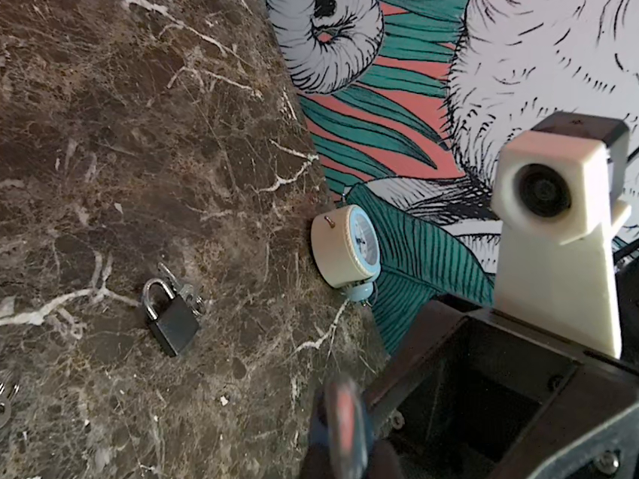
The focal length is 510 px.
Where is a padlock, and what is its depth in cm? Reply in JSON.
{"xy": [173, 322], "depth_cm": 35.6}
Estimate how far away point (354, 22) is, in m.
0.749
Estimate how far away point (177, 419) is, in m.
0.344
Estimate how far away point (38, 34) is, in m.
0.350
